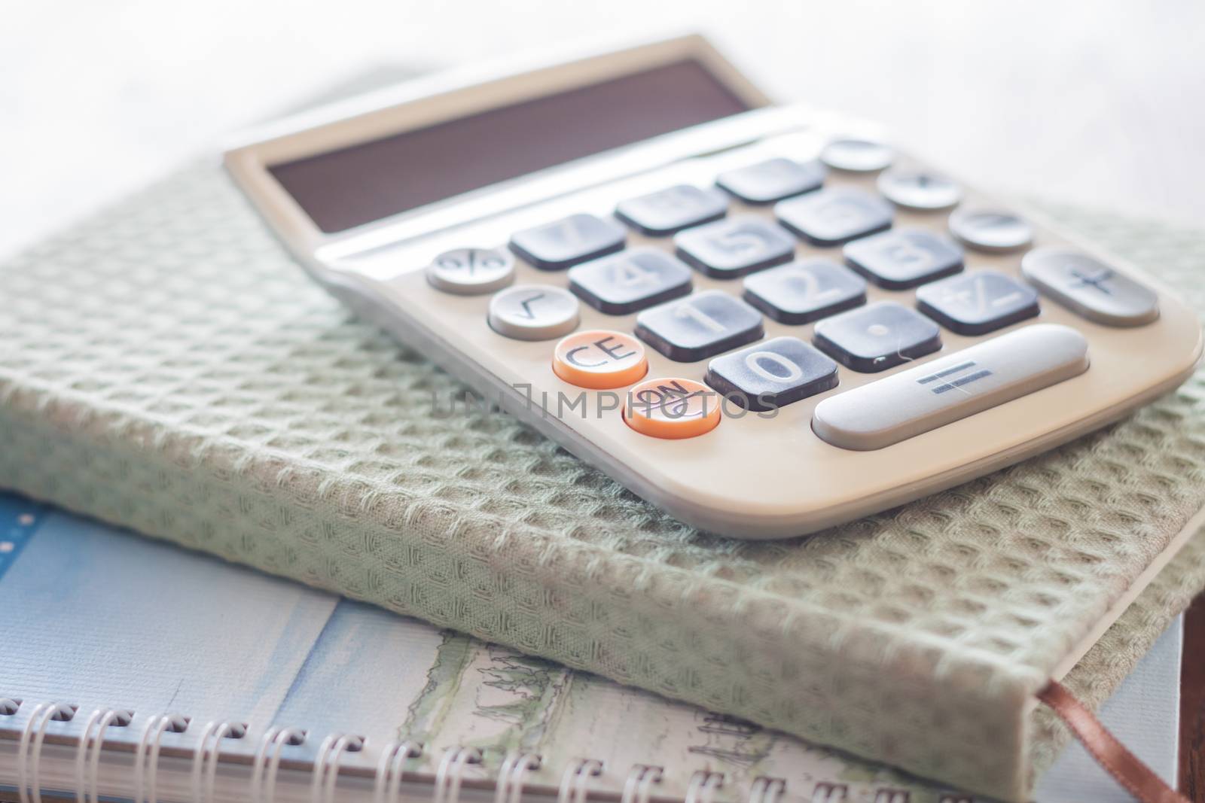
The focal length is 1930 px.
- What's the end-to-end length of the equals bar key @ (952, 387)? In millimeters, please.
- 42 mm
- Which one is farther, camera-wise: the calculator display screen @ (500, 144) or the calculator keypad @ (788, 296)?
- the calculator display screen
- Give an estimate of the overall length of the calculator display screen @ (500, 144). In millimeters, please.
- 82 mm
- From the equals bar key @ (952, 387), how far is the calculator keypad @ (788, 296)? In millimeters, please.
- 33 mm
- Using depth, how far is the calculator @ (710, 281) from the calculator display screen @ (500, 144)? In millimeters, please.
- 61 mm
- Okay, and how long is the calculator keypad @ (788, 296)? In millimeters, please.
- 115 mm
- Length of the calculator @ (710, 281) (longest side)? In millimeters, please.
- 159 mm
